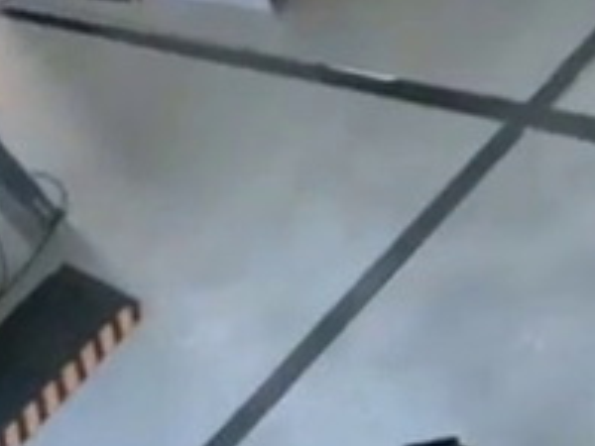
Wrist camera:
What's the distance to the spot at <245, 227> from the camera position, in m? 2.47 m.
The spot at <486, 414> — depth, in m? 1.63 m.
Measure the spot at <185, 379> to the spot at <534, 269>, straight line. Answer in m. 0.81 m.
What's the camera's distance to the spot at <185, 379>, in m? 2.14 m.
